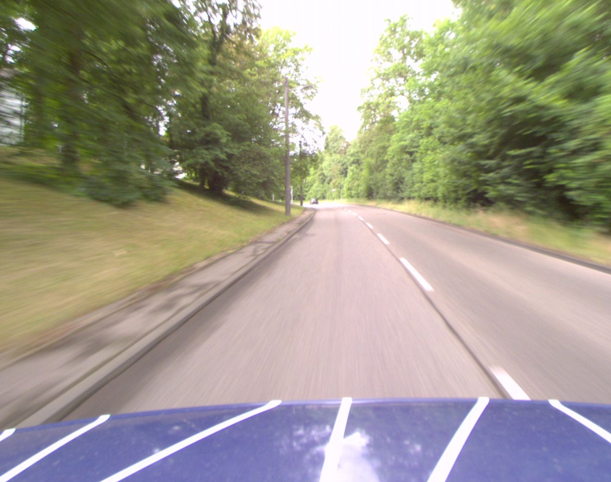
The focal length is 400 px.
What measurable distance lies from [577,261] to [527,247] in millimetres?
2134

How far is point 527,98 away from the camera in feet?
29.1

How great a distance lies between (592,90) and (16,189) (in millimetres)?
13802

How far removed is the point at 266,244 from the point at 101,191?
497cm

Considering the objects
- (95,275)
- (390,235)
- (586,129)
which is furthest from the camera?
(390,235)

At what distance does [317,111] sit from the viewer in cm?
4932

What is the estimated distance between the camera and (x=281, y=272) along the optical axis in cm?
912

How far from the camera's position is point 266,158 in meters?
22.9

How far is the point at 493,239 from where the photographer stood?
1209 centimetres

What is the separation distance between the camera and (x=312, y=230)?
19.3 m

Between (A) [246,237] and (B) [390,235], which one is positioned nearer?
(A) [246,237]

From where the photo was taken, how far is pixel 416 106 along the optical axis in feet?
119

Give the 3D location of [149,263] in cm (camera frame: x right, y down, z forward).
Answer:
(-304, 40, 855)

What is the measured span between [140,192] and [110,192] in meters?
0.90

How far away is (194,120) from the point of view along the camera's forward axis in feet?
76.3

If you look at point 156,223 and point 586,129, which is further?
point 156,223

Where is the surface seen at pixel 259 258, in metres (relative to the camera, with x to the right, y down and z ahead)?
(-1.10, 0.42, 10.74)

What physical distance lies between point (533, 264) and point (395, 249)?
392 centimetres

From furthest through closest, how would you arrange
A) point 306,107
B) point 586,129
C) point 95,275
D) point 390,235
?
point 306,107, point 390,235, point 586,129, point 95,275

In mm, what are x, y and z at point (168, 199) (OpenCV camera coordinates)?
(-5182, -1659, 16249)

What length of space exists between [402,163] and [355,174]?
32.3 meters

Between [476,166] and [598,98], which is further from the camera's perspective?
[476,166]

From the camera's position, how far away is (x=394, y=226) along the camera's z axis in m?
19.0
